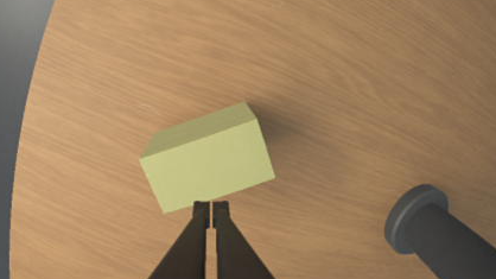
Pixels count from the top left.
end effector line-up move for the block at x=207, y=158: 0.3 centimeters to the left, 0.5 centimeters up
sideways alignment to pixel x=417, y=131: 22.0 centimeters to the right
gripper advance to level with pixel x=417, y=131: 12.8 centimeters
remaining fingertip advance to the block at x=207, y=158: 5.6 centimeters
